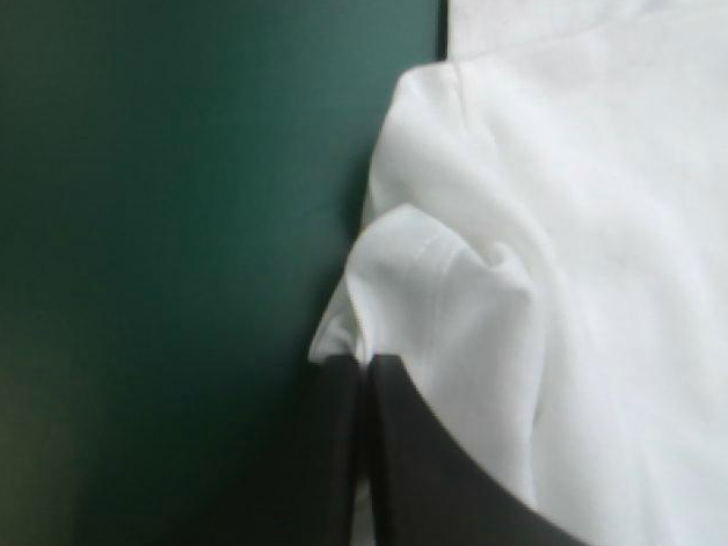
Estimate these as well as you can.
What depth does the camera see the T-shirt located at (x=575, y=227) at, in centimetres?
15.3 centimetres
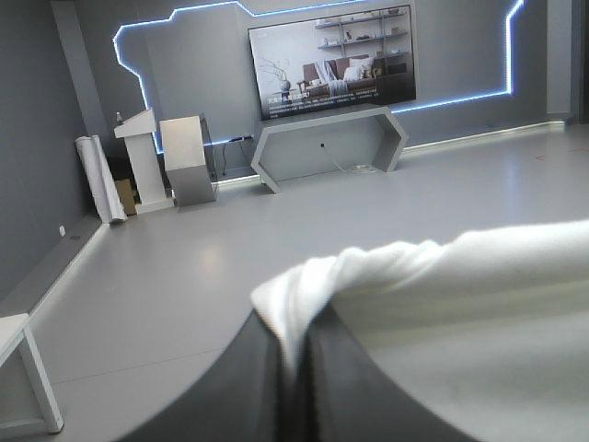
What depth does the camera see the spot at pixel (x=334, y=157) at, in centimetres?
569.1 centimetres
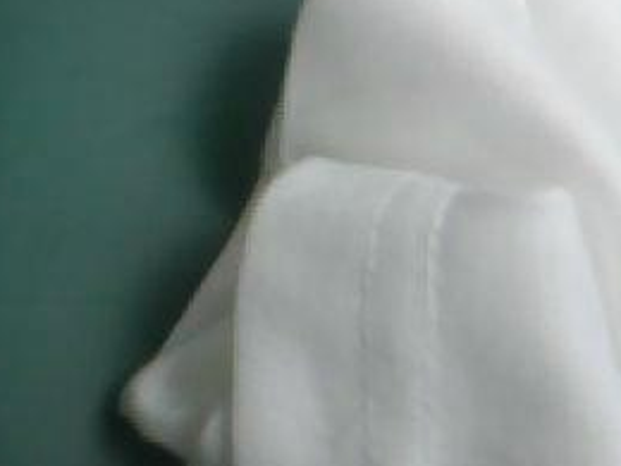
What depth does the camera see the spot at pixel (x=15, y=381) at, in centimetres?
14.8 centimetres
